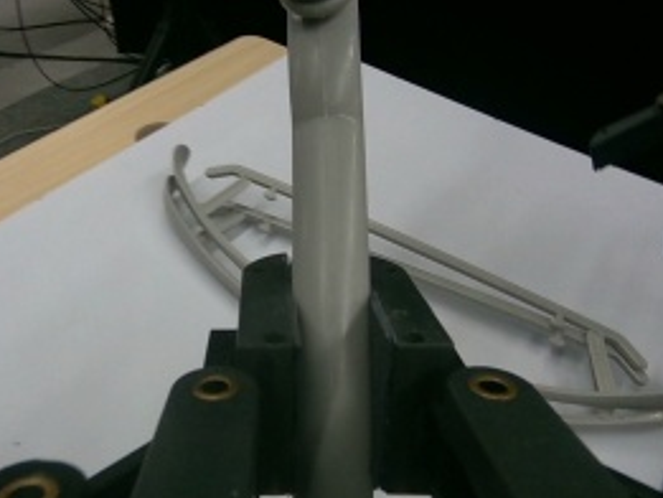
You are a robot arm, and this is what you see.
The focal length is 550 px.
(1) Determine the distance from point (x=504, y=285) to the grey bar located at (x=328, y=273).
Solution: ~0.353 m
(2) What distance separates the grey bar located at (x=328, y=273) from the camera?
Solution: ~0.094 m
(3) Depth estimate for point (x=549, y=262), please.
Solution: ~0.477 m
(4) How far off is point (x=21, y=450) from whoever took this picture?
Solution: ~0.304 m
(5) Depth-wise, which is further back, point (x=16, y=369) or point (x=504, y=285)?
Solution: point (x=504, y=285)
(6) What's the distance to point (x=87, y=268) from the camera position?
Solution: ~0.404 m
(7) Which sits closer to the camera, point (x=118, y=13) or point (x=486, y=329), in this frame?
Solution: point (x=486, y=329)
